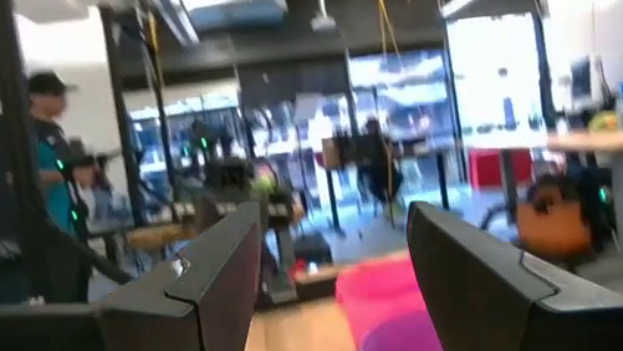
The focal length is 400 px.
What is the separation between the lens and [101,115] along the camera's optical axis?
4.035 m

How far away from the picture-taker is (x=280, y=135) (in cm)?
523.4

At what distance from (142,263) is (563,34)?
4.757 meters

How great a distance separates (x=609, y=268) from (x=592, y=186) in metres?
0.658

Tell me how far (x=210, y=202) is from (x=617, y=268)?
10.243 ft

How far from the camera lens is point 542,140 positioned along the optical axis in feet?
10.163

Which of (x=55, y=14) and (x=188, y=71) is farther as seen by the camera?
(x=188, y=71)

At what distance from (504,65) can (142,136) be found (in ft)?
15.061

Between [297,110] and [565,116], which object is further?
[297,110]

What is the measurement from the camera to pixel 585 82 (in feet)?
13.304

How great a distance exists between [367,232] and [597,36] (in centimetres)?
313.8

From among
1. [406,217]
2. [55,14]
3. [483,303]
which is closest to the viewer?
[483,303]

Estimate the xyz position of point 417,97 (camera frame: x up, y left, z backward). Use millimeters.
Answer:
(1022, -1384, -5289)

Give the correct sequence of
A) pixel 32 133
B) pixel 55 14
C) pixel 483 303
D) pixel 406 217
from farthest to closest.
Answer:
1. pixel 406 217
2. pixel 55 14
3. pixel 32 133
4. pixel 483 303

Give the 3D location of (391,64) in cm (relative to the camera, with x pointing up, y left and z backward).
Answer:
(146.0, -104.0, -525.7)

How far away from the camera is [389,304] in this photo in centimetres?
48.4

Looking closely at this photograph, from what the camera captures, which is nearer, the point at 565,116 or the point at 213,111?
the point at 565,116

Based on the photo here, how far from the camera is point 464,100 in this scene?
5.272 metres

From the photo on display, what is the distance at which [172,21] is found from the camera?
185.73 inches

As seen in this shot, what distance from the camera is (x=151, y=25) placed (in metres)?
4.997

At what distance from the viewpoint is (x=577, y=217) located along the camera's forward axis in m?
2.952

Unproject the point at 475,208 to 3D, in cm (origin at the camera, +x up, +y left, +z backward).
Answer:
(-37.8, -189.7, -472.4)

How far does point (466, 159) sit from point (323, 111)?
209.1cm
